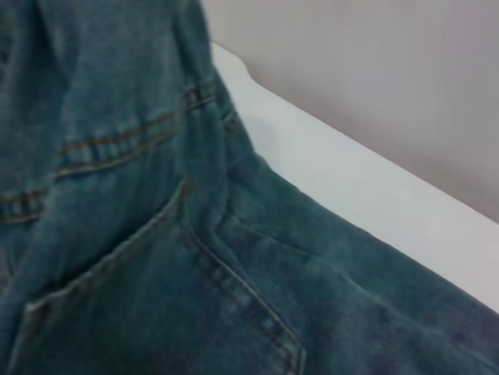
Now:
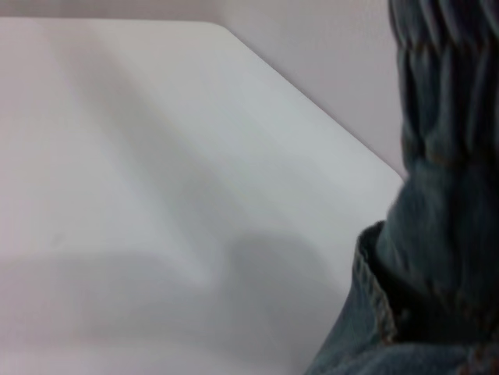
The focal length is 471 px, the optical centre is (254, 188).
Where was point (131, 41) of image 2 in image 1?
out of view
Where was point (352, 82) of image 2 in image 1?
out of view
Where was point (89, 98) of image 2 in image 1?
out of view
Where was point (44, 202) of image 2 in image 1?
out of view
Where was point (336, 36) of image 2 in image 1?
out of view
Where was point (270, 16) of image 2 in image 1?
out of view
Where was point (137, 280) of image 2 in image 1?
out of view
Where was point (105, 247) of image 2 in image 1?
out of view
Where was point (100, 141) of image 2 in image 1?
out of view
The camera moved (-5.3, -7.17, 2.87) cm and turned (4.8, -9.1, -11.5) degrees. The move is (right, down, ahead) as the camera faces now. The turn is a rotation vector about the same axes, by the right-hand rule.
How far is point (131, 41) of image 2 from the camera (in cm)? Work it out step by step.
Same point in image 1: out of view, so can't triangulate
Depth ≈ 55.2 cm
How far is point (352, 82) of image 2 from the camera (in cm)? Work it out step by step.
Same point in image 1: out of view, so can't triangulate
Depth ≈ 47.7 cm
